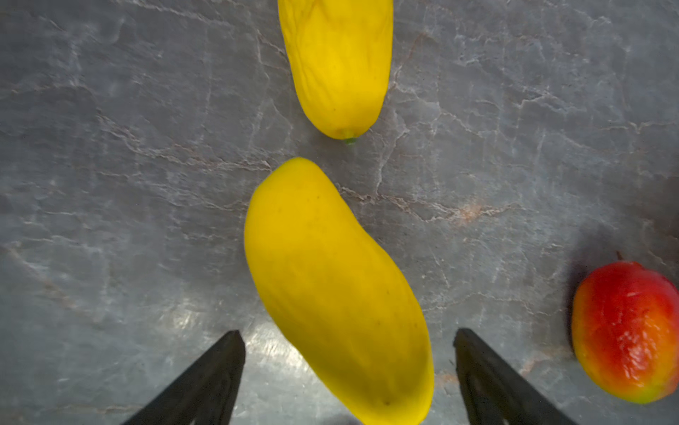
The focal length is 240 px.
<question>How much farther forward along the approach axis is the smooth yellow fruit at <338, 34> than the fingertips (cm)? A rough figure will do. Digits only.</question>
<answer>4</answer>
<question>For the fingers to point straight at the smooth yellow fruit at <338, 34>, how much horizontal and vertical travel is needed (cm)? A rough figure will do. Digits only. Count right and down as positive.</question>
<answer>0, -10</answer>
